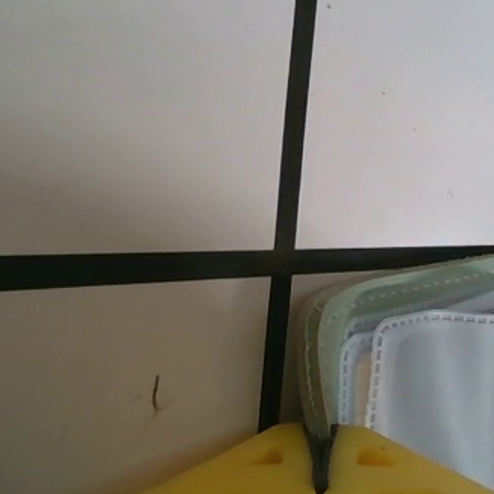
Say someone nudges the pale blue-grey pockets seen at (444, 381) straight away from the middle of the picture. Would it slide left or right?
Answer:
right
Which way should the gripper drift, right or left, to steer clear of the pale blue-grey pockets seen at (444, 381)?
Answer:
left
